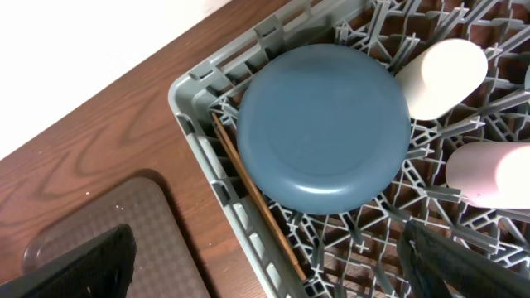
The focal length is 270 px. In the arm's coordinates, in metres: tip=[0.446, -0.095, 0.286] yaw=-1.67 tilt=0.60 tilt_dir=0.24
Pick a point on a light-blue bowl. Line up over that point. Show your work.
Light-blue bowl: pixel (325, 121)
Where the gripper would land: (305, 204)
Gap right in the picture ≈ 0.023 m
Gap up in the picture ≈ 0.085 m
Picture right, in the arm's axes = (cos(yaw), sin(yaw)) = (cos(-1.67), sin(-1.67)) = (-0.099, -0.995)
Picture up, in the arm's axes = (-sin(yaw), cos(yaw)) = (0.995, -0.099)
Move = gap right × picture right + gap up × picture up = 0.023 × (-0.099, -0.995) + 0.085 × (0.995, -0.099) = (0.082, -0.031) m
Target = tip + move = (0.446, -0.095) + (0.082, -0.031) = (0.528, -0.126) m
Length of the move = √(0.082² + (-0.031)²) = 0.088 m
Lined up already (within 0.02 m)? 0.088 ≥ 0.02, so no
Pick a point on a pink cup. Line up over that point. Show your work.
Pink cup: pixel (489, 165)
Where the gripper would land: (305, 204)
Gap right in the picture ≈ 0.172 m
Gap up in the picture ≈ 0.039 m
Picture right, in the arm's axes = (cos(yaw), sin(yaw)) = (cos(-1.67), sin(-1.67)) = (-0.099, -0.995)
Picture up, in the arm's axes = (-sin(yaw), cos(yaw)) = (0.995, -0.099)
Move = gap right × picture right + gap up × picture up = 0.172 × (-0.099, -0.995) + 0.039 × (0.995, -0.099) = (0.022, -0.175) m
Target = tip + move = (0.446, -0.095) + (0.022, -0.175) = (0.468, -0.270) m
Length of the move = √(0.022² + (-0.175)²) = 0.176 m
Lined up already (within 0.02 m)? 0.176 ≥ 0.02, so no
